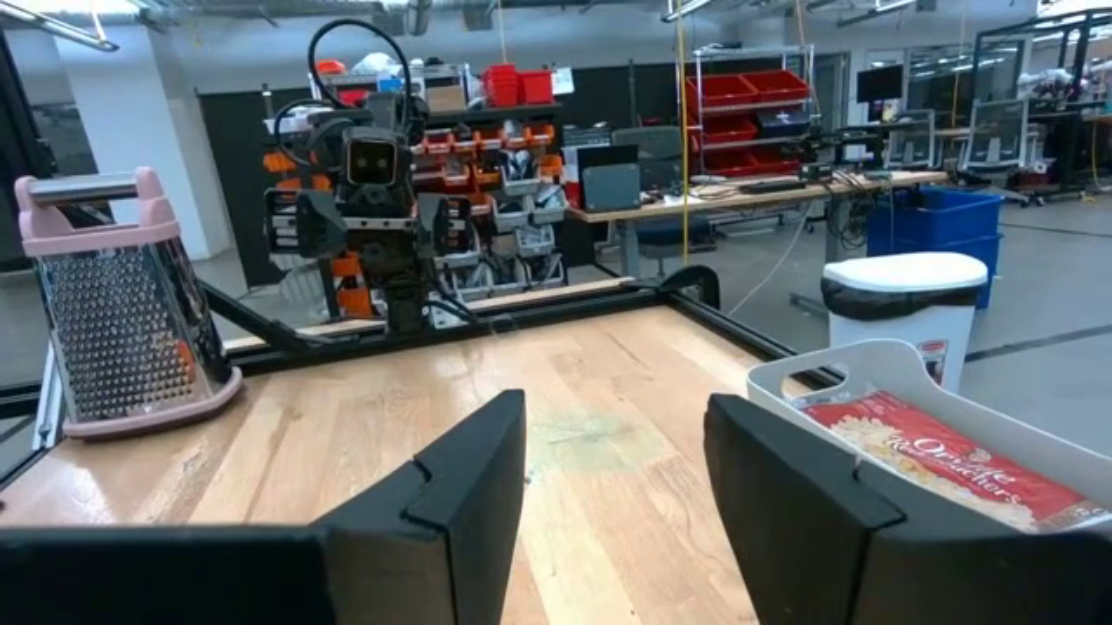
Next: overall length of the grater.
248 mm
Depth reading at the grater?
558 mm
